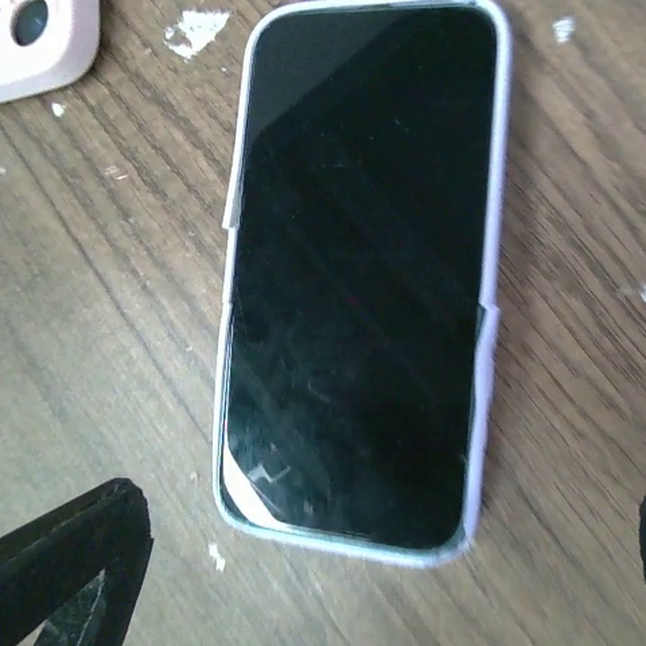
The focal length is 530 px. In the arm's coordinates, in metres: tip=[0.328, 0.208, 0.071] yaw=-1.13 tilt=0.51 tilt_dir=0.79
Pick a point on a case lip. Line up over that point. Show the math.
Case lip: at (456, 545)
Going straight down, the gripper lands at: (425, 460)
Gap right in the picture: about 0.008 m
Gap up in the picture: about -0.023 m
Picture right, in the arm's axes = (cos(yaw), sin(yaw)) = (cos(-1.13), sin(-1.13)) = (0.427, -0.904)
Picture up, in the arm's axes = (-sin(yaw), cos(yaw)) = (0.904, 0.427)
Move = gap right * picture right + gap up * picture up = 0.008 * (0.427, -0.904) + (-0.023) * (0.904, 0.427) = (-0.017, -0.017) m
Target = tip + move = (0.328, 0.208) + (-0.017, -0.017) = (0.311, 0.191) m
Length of the move = sqrt((-0.017)^2 + (-0.017)^2) = 0.024 m
Lined up before moving (within 0.02 m)? 0.024 >= 0.02, so no
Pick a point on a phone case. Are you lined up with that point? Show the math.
Phone case: at (7, 70)
Going straight down, the gripper lands at: (425, 460)
Gap right in the picture: about -0.135 m
Gap up in the picture: about 0.118 m
Picture right, in the arm's axes = (cos(yaw), sin(yaw)) = (cos(-1.13), sin(-1.13)) = (0.427, -0.904)
Picture up, in the arm's axes = (-sin(yaw), cos(yaw)) = (0.904, 0.427)
Move = gap right * picture right + gap up * picture up = -0.135 * (0.427, -0.904) + 0.118 * (0.904, 0.427) = (0.049, 0.172) m
Target = tip + move = (0.328, 0.208) + (0.049, 0.172) = (0.377, 0.380) m
Length of the move = sqrt(0.049^2 + 0.172^2) = 0.179 m
Lined up (within 0.02 m)? 0.179 >= 0.02, so no
